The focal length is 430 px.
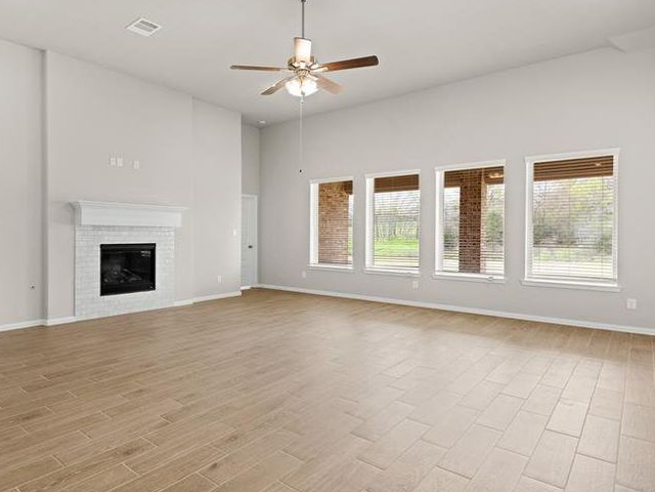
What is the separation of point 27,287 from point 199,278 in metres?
2.97

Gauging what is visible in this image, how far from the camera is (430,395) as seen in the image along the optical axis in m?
3.42

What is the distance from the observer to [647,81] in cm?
596

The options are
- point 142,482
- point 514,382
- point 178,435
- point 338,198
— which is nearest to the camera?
point 142,482

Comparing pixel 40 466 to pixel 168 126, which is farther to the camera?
pixel 168 126

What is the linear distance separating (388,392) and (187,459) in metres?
1.70

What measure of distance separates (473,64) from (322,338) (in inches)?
172

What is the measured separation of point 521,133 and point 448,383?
173 inches

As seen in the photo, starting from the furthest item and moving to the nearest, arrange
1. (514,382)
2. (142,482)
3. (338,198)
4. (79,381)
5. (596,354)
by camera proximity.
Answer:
(338,198), (596,354), (514,382), (79,381), (142,482)

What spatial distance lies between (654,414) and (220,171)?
677 centimetres

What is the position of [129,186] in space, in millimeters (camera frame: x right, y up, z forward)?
(-3030, 915, 6132)

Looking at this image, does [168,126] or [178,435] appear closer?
[178,435]

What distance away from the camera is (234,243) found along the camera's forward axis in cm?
827

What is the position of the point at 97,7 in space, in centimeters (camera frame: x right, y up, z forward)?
(-243, 251, 419)

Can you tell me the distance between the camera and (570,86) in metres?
6.36

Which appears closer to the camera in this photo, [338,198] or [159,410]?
[159,410]

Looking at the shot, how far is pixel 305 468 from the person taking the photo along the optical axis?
2.23 metres

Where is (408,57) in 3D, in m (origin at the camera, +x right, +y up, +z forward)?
(1.03, 2.52, 6.05)

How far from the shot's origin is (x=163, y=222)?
6.49 meters

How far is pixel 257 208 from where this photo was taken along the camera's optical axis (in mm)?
9605

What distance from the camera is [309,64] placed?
4.24 m

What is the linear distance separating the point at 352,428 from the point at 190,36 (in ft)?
15.3

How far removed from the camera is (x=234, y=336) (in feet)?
16.2
